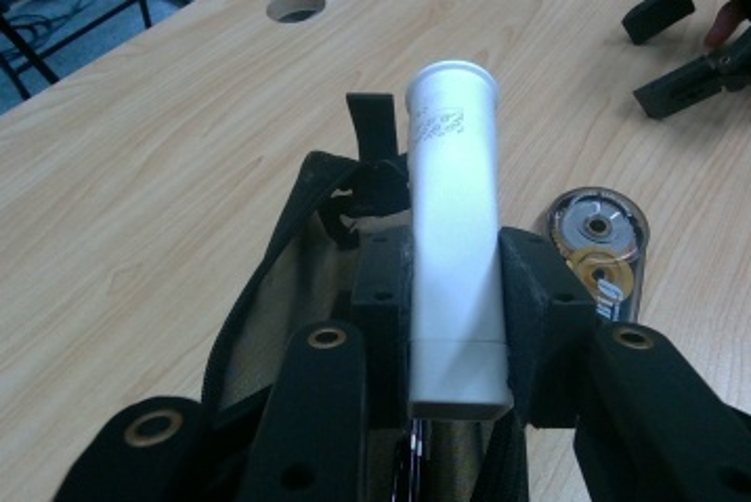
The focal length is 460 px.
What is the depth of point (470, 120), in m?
0.13
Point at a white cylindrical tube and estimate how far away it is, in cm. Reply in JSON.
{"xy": [449, 225], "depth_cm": 10.7}
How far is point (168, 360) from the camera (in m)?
0.21
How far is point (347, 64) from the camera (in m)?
0.33
